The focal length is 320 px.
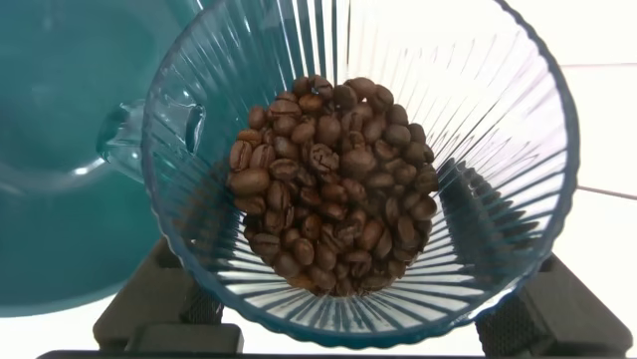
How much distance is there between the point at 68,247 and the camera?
0.515ft

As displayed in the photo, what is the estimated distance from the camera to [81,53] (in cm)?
17.5

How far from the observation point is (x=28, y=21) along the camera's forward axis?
0.157 meters

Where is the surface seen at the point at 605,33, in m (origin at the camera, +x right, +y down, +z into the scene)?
(0.314, -0.162, 0.348)

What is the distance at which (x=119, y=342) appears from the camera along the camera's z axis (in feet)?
0.214

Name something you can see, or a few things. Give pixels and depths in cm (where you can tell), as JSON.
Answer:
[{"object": "cup", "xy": [498, 150]}, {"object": "teal basin", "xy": [60, 119], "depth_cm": 17.7}]

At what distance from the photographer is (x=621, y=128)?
0.354 m

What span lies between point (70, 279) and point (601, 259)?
0.443 metres

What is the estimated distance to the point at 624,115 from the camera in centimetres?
35.5

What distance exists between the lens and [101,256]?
0.515 feet

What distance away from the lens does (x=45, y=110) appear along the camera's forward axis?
17.1 cm

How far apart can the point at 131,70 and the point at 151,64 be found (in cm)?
1.2

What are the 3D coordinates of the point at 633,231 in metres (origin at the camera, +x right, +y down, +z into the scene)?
(0.325, 0.050, 0.328)

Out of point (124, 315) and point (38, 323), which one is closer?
point (124, 315)

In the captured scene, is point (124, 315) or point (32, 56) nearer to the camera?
point (124, 315)

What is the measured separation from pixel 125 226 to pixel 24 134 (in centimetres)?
7.1

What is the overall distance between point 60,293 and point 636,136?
0.514m

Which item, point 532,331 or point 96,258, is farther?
point 96,258
